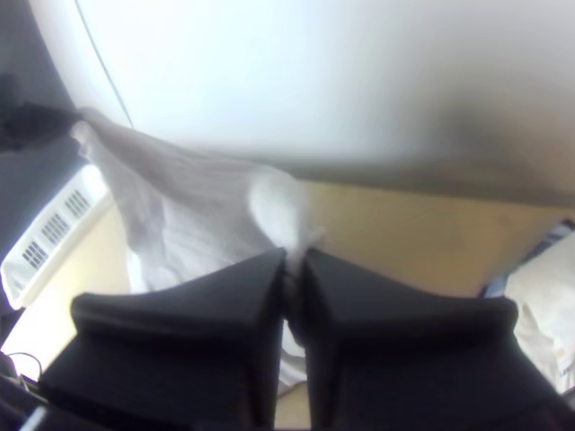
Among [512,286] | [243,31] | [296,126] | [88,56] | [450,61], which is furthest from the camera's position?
[88,56]

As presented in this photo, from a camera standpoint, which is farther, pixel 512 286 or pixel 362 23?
pixel 362 23

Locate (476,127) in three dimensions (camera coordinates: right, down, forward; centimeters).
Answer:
(39.1, -16.9, 53.2)

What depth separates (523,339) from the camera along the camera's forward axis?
0.25 meters

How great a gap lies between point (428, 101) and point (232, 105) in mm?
518

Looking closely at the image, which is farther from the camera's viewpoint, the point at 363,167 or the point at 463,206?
the point at 363,167

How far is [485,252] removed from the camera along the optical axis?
0.39 m

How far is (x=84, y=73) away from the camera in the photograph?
1074mm

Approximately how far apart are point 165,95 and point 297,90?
50.3 centimetres

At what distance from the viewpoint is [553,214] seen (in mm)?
380

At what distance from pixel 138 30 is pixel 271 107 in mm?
509

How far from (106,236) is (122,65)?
65.1 centimetres

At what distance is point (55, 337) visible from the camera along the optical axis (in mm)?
473

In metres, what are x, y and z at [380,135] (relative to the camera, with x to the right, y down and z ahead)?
(0.212, -0.180, 0.664)

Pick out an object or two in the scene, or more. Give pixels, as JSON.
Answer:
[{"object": "t-shirt", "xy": [197, 200]}]

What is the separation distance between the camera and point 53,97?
4.049ft

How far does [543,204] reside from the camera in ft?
1.87

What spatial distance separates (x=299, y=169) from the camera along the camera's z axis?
0.88 meters
